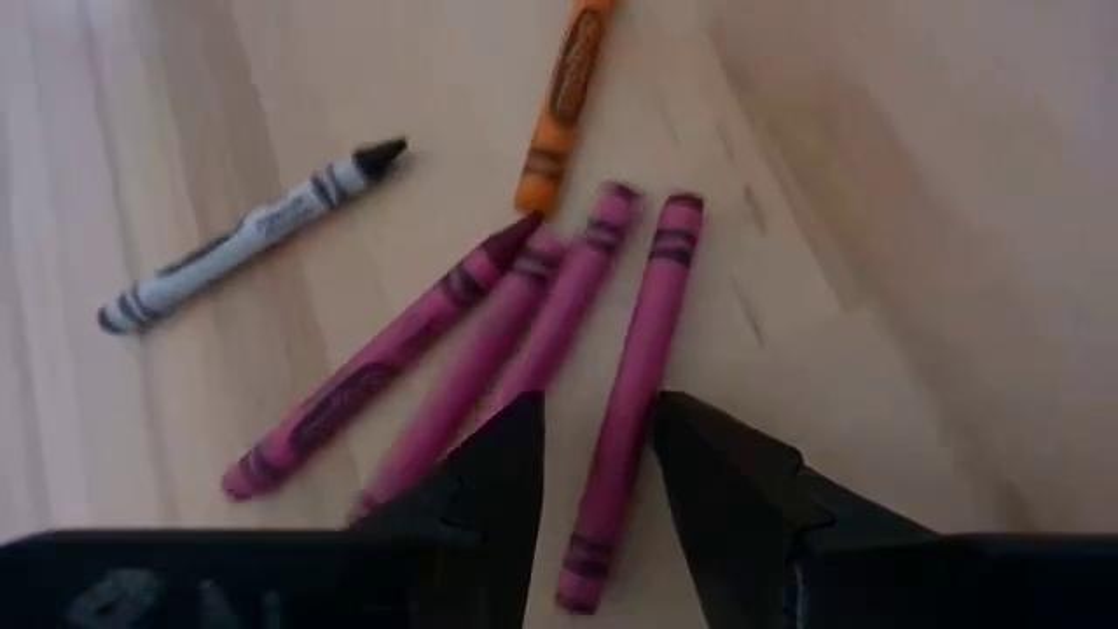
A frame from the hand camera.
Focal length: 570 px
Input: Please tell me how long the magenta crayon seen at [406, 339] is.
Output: 93 mm
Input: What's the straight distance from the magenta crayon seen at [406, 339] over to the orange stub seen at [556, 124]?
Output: 56 mm
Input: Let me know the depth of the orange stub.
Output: 121 mm
